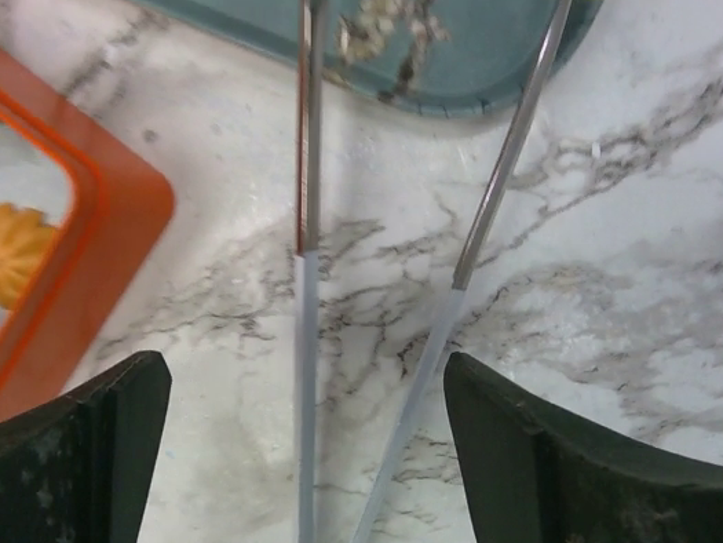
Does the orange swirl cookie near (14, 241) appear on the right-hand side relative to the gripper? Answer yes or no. No
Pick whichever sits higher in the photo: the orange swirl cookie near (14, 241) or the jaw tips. The orange swirl cookie near (14, 241)
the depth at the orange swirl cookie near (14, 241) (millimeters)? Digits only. 225
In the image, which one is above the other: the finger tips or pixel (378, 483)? The finger tips
